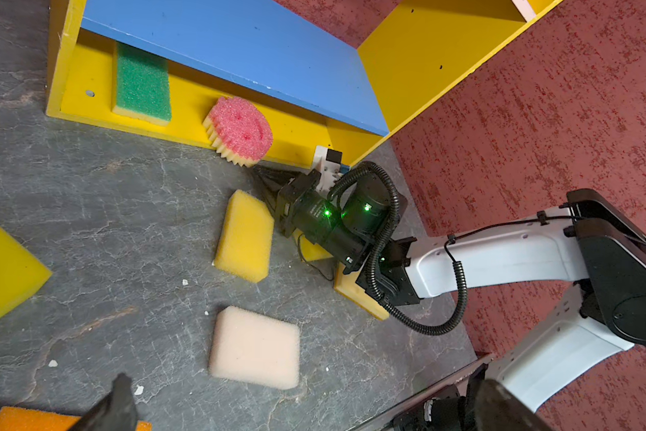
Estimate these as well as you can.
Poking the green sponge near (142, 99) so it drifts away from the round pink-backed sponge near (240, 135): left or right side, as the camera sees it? right
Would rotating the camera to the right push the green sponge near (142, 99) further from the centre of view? yes
